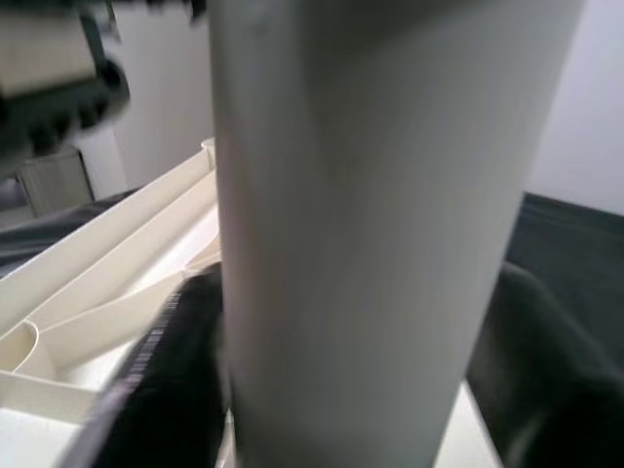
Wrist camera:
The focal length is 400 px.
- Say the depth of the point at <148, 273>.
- 357 millimeters.
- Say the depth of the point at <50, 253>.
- 317 millimeters.
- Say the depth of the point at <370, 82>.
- 43 millimeters.
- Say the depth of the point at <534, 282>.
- 71 millimeters.
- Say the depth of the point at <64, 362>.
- 266 millimeters.
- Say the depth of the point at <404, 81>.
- 43 millimeters.
